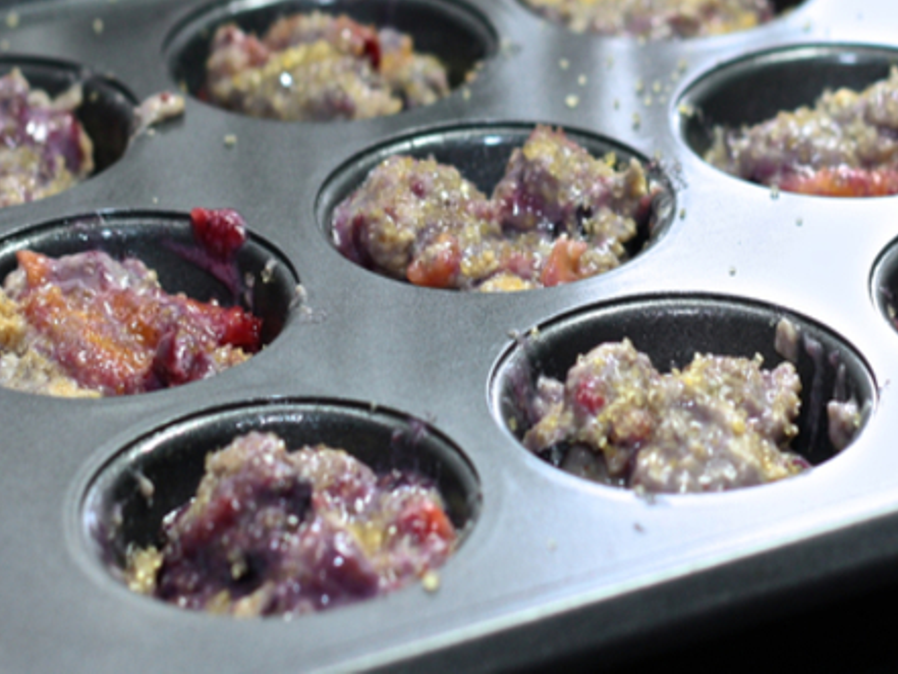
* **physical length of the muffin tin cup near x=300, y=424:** 2.6 inches.
